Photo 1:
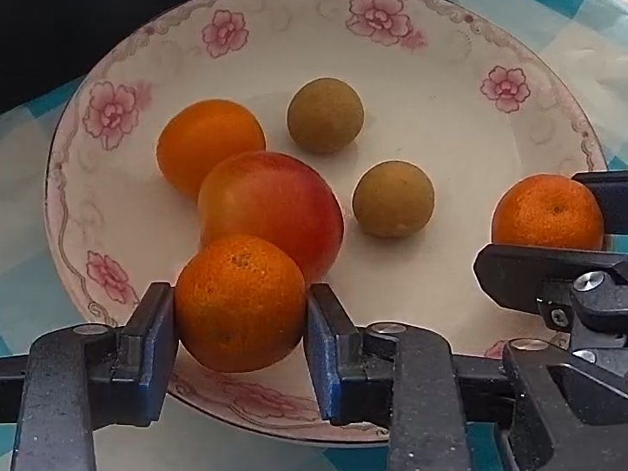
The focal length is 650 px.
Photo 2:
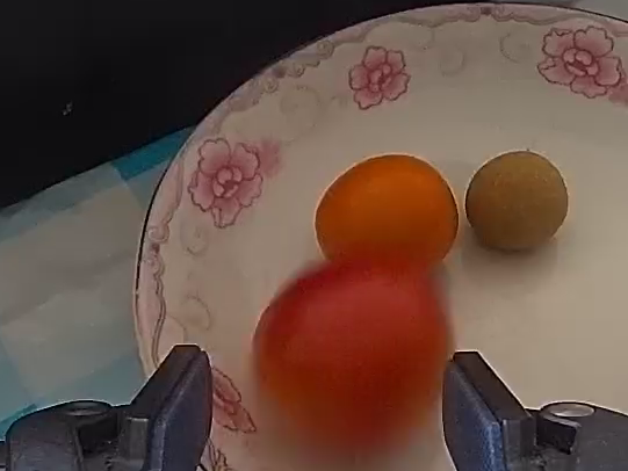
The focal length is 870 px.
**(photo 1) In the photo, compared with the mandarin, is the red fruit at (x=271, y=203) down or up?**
Up

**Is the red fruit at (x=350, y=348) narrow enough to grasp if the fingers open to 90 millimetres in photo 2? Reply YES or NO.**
YES

